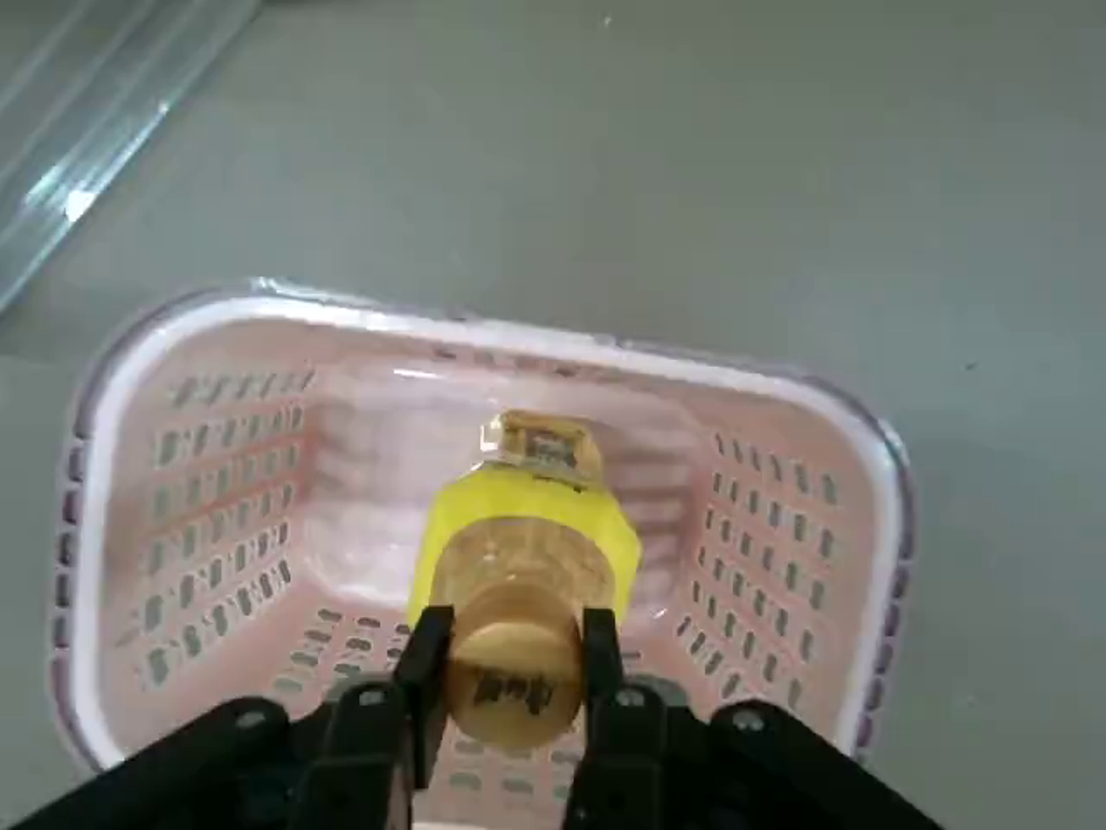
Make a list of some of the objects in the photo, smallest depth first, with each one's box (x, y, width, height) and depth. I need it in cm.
- pink plastic basket: [50, 284, 862, 543], 33.1 cm
- clear plastic container: [0, 0, 261, 311], 36.3 cm

